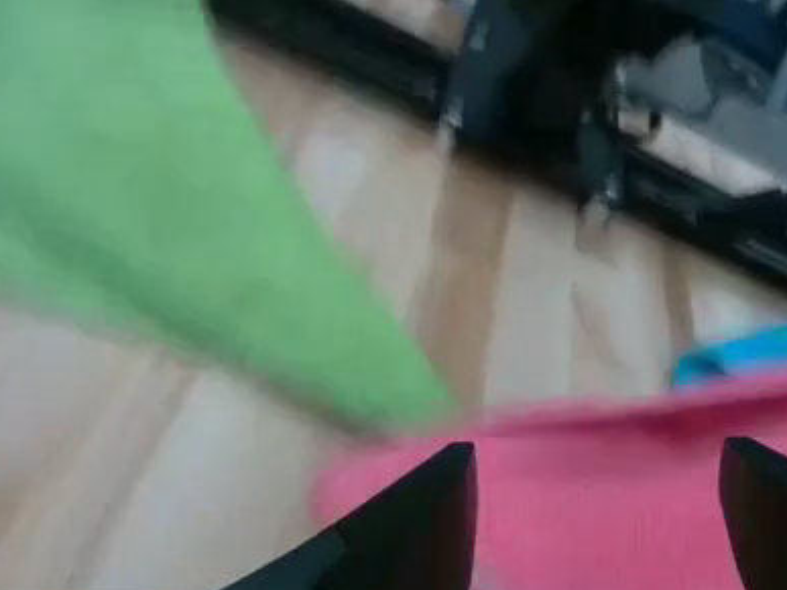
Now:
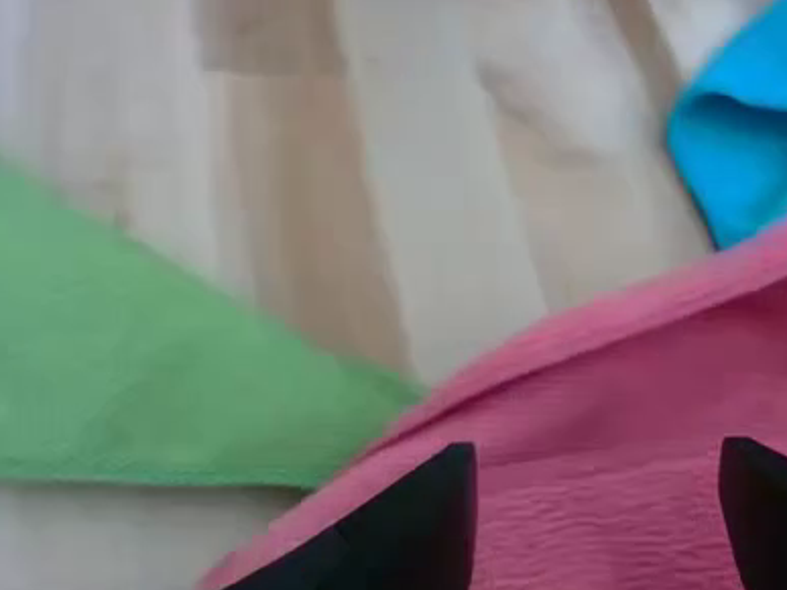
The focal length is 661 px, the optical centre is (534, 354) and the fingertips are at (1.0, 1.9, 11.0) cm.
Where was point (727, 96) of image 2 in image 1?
[718, 366]
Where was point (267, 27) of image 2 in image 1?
[466, 237]
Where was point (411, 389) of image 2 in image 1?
[473, 405]
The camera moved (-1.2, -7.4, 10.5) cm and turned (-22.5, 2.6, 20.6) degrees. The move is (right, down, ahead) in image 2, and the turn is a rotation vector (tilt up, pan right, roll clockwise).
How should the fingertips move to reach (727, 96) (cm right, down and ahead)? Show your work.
In image 1: (718, 366)
Lens distortion: small
Without the rotation = (718, 366) rotated by (22.5, -2.6, -20.6) degrees = (645, 33)
Disparity in x = 645 - 727 = -82 px
Pixels from centre = 645 - 534 = 111 px
Depth = (focal length * move right - pixels from centre * move ahead) / disparity = (661 * (-1.2) - 111 * 10.5) / (-82) = (-793.2 - 1165.5) / (-82) = -1958.7 / (-82) = 23.9 cm
Right of the camera = (x - centre x) * depth / focal length = (727 - 534) * 23.9 / 661 = 7.0 cm
Down from the camera = (y - centre y) * depth / focal length = (96 - 354) * 23.9 / 661 = -9.3 cm
From the fingertips = (right, down, depth) - fingertips = (7.0, -9.3, 23.9) - (1.0, 1.9, 11.0) = (6.0, -11.2, 12.9) cm
Is that point where the fingertips would close? no
